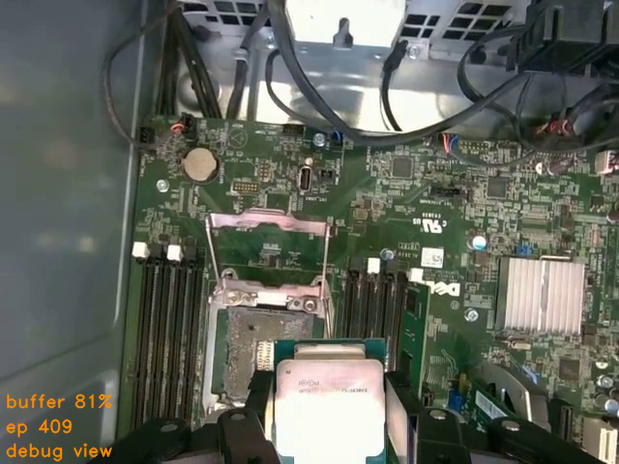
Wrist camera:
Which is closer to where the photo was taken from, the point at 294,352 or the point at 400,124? The point at 294,352
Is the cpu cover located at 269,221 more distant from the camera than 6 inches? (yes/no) Yes
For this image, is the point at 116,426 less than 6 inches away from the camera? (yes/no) No
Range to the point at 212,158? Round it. 9 inches
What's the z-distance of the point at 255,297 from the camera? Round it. 9 inches
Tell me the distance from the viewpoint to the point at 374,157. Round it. 9 inches
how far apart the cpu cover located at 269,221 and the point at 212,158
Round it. 2 inches
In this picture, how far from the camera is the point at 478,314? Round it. 9 inches
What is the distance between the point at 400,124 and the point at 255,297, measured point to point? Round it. 6 inches
